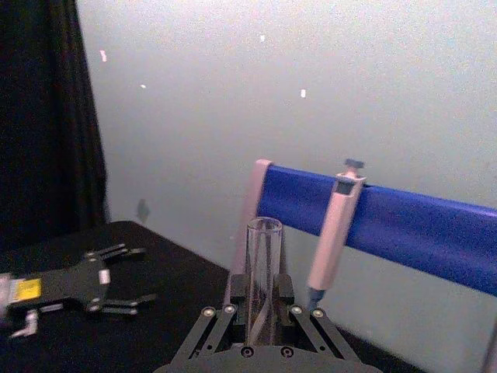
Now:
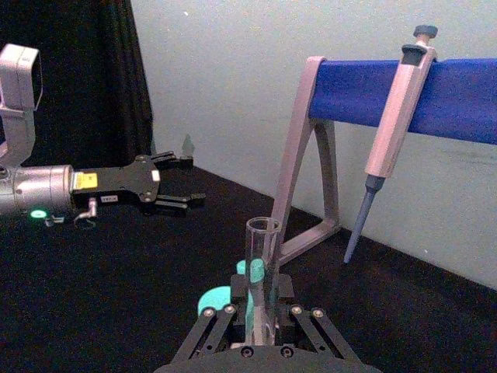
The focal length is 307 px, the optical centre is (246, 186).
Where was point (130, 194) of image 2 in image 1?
[76, 302]
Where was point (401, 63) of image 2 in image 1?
[335, 190]
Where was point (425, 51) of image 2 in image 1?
[355, 183]
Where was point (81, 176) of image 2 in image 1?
[21, 284]
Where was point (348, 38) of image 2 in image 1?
[293, 134]
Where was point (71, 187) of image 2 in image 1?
[8, 300]
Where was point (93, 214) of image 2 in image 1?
[32, 331]
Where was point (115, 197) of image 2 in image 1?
[59, 305]
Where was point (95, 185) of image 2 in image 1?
[36, 294]
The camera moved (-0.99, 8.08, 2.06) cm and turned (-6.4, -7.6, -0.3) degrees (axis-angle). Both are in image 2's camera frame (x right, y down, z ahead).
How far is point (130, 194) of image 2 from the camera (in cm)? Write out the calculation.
Match in image 1: (76, 302)
Lens distortion: small
Without the rotation = (76, 302) rotated by (6.4, 7.6, 0.3) degrees = (130, 258)
Shift in y = 258 − 194 = 64 px
Pixels from centre = 258 − 186 = 72 px
Depth = (focal length × move down − pixels from centre × move ahead) ÷ shift = (307 × 8.08 − 72 × 2.06) ÷ 64 = (2480.56 − 148.32) ÷ 64 = 2332.24 ÷ 64 = 36.4 cm
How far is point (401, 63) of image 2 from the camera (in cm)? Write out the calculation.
Match in image 1: (335, 190)
Lens distortion: small
Without the rotation = (335, 190) rotated by (6.4, 7.6, 0.3) degrees = (382, 156)
Shift in y = 156 − 63 = 93 px
Pixels from centre = 156 − 186 = -30 px
Depth = (focal length × move down − pixels from centre × move ahead) ÷ shift = (307 × 8.08 − (-30) × 2.06) ÷ 93 = (2480.56 − (-61.8)) ÷ 93 = 2542.36 ÷ 93 = 27.3 cm
